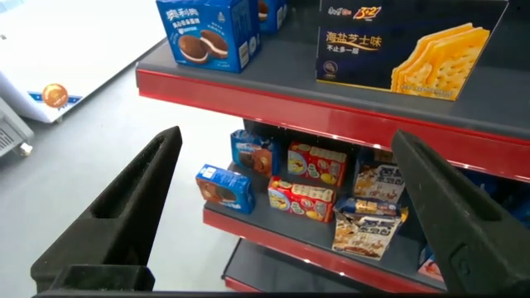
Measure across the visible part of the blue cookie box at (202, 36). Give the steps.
Real span ≈ 12.4 cm
Edges: (167, 36), (259, 36)
Span in pixels = 259 - 167 = 92 px
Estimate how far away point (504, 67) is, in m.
0.30
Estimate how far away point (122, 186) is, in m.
0.09
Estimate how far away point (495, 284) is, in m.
0.07
